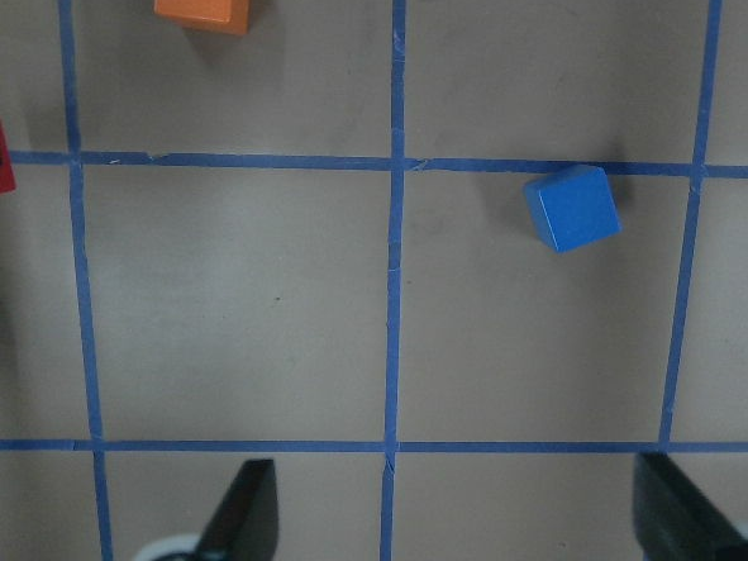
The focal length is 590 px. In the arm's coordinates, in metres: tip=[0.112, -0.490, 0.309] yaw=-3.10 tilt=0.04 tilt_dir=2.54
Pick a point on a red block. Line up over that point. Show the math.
Red block: pixel (6, 175)
Spot straight below the gripper: (411, 276)
Gap right in the image ≈ -0.277 m
Gap up in the image ≈ 0.088 m
Image right, in the arm's axes = (cos(yaw), sin(yaw)) = (cos(-3.10), sin(-3.10)) = (-0.999, -0.042)
Image up, in the arm's axes = (-sin(yaw), cos(yaw)) = (0.042, -0.999)
Move = gap right * image right + gap up * image up = -0.277 * (-0.999, -0.042) + 0.088 * (0.042, -0.999) = (0.280, -0.076) m
Target = tip + move = (0.112, -0.490) + (0.280, -0.076) = (0.392, -0.566) m
Length of the move = sqrt(0.280^2 + (-0.076)^2) = 0.290 m
Lined up already (within 0.02 m)? 0.290 >= 0.02, so no
